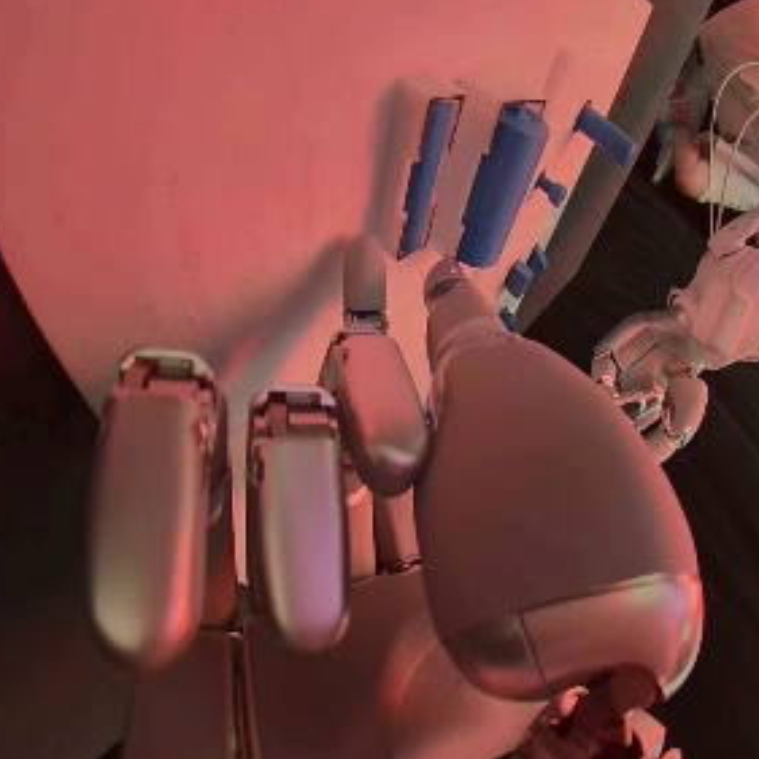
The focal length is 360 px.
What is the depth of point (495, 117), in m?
0.12
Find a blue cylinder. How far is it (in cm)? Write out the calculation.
Location: (506, 168)
Opposite edges: (476, 178), (525, 195)
Apparent size = sqrt((525 - 476)^2 + (195 - 178)^2) = 52 px
Actual size ≈ 2.1 cm
Distance from the camera = focal length * actual size / apparent size = 360 * 2.1 / 52 = 14.5 cm
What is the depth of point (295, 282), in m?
0.12
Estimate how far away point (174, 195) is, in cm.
6.9
